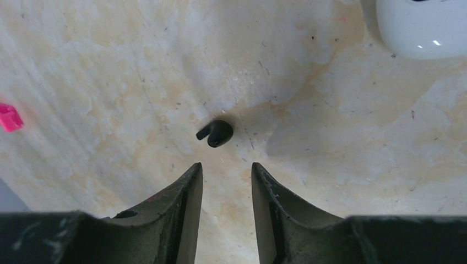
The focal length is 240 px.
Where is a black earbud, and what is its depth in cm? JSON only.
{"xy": [216, 133], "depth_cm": 15.4}
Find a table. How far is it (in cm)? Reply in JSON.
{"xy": [110, 66], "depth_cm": 18.1}
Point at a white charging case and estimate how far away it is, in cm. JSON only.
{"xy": [424, 27], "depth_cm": 7.5}
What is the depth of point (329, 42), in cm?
10.8
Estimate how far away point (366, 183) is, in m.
0.135
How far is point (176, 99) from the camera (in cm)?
16.7
